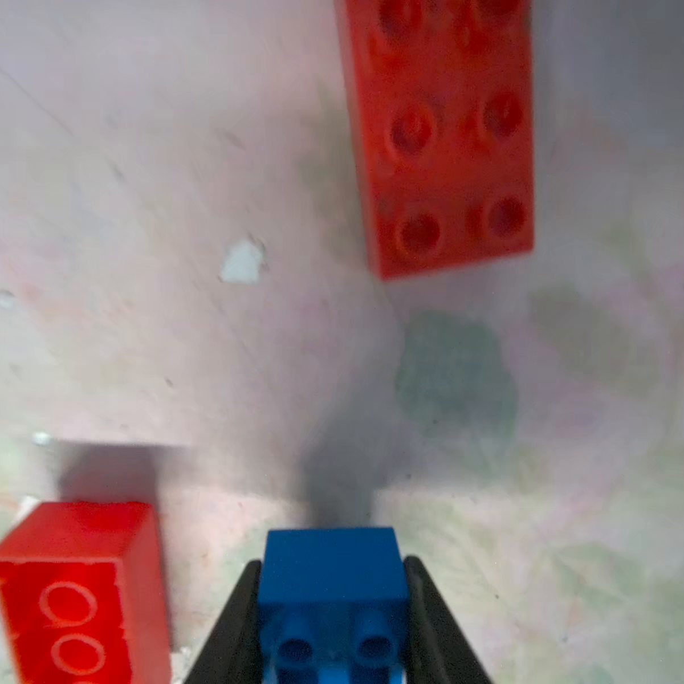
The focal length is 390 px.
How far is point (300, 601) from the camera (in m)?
0.077
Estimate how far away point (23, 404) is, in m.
0.102
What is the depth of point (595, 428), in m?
0.110
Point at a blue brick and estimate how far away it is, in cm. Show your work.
Pixel: (332, 587)
Opposite edges: (259, 605), (407, 605)
Size in pixels = 407 − 259 = 148 px
Physical size ≈ 3.0 cm
Distance from the camera = focal length × physical size / size in pixels = 390 × 3.0 / 148 = 7.9 cm
